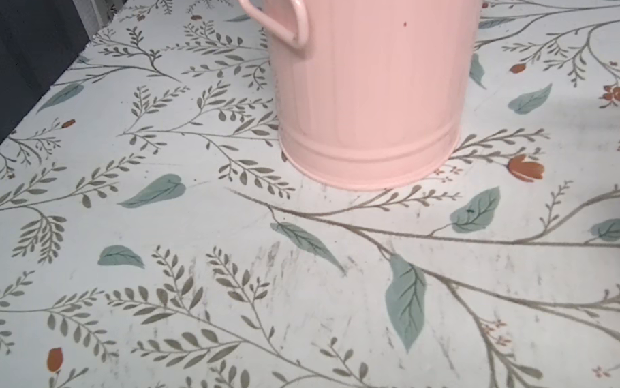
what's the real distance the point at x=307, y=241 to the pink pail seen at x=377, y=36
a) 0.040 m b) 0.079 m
b
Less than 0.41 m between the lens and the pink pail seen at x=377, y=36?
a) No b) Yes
b
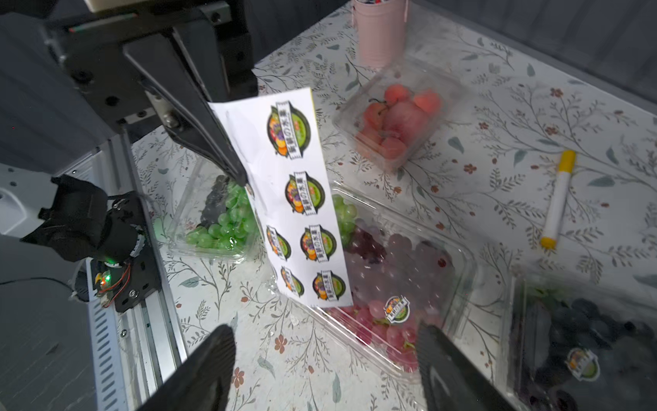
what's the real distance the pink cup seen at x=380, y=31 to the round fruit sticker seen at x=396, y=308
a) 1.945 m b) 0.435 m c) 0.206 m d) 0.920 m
b
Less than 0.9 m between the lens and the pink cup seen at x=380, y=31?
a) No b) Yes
b
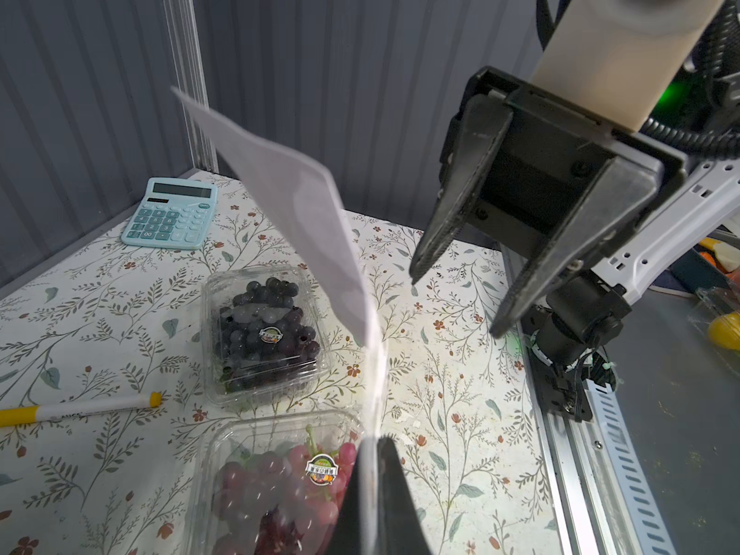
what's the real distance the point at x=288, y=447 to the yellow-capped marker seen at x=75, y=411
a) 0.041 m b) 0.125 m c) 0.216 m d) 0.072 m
c
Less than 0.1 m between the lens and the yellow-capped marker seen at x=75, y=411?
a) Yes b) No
b
